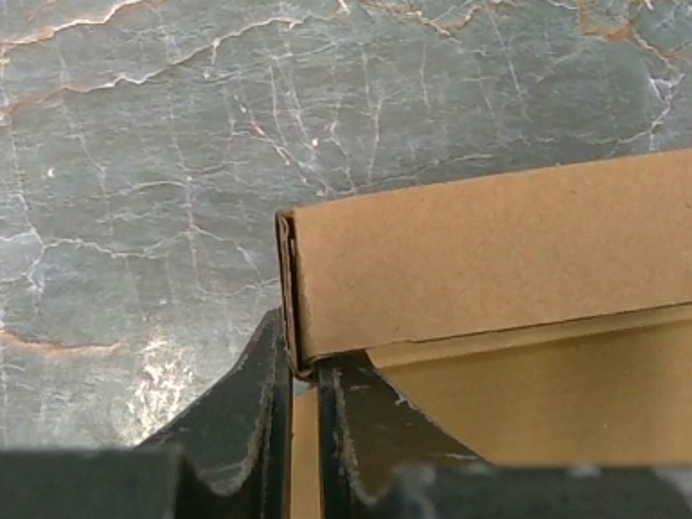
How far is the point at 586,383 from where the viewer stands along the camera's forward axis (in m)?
0.188

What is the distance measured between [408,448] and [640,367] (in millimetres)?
130

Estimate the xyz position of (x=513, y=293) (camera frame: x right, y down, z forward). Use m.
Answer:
(0.025, 0.005, 0.108)

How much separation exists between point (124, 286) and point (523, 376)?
0.358 ft

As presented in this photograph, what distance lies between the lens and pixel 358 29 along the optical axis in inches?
7.98

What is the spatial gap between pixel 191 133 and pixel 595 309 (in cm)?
12.7

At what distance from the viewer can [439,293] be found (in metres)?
0.108

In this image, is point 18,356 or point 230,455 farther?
point 18,356

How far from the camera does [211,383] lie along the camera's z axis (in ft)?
0.611

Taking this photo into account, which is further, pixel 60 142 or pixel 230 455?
pixel 60 142

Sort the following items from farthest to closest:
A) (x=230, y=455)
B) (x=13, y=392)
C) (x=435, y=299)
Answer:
(x=13, y=392), (x=435, y=299), (x=230, y=455)

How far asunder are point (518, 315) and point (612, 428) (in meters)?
0.097

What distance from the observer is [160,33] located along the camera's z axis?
0.657ft

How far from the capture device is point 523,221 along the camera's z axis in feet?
0.364

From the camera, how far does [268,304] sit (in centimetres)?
19.0

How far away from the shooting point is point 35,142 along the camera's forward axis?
0.194 meters

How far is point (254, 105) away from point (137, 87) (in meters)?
0.034

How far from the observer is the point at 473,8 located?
20.5 centimetres

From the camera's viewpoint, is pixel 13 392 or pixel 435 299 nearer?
pixel 435 299

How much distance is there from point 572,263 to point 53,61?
15.9 cm

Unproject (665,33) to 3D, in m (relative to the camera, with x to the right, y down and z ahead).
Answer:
(0.093, -0.066, 0.206)

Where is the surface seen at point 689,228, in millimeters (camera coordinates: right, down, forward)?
(53, -5, 111)

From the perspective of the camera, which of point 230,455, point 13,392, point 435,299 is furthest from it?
point 13,392
